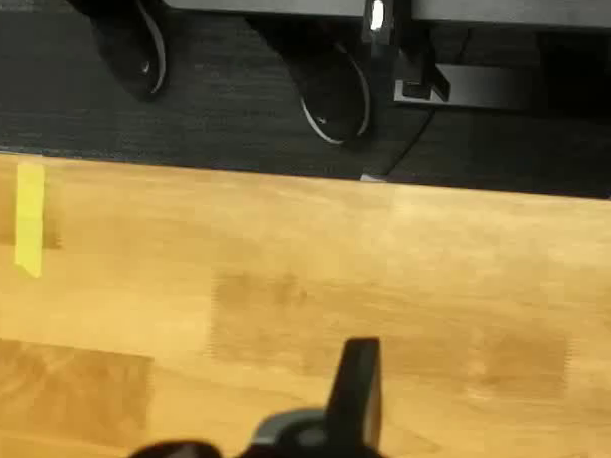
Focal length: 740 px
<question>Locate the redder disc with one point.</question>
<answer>The camera can't see the redder disc from here.</answer>
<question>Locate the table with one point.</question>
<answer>x=444, y=238</answer>
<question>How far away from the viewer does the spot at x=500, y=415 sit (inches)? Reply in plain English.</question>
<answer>19.7 in, roughly.</answer>
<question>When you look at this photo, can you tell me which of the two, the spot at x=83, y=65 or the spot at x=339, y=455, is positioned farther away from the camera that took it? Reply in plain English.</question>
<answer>The spot at x=83, y=65 is further.</answer>
